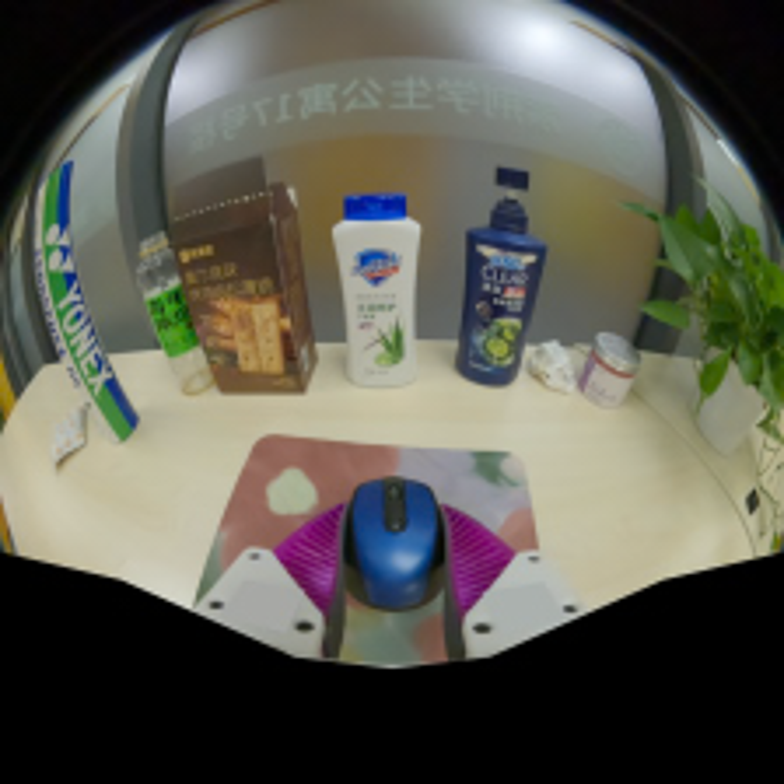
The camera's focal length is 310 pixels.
### Test: the white bottle at 376,246 width greater than 100 millimetres?
Nope

### When you look at this picture and think about how far things are from the camera, which would you say is nearer, the brown box at 239,250 or the mouse at 393,523?
The mouse, it seems.

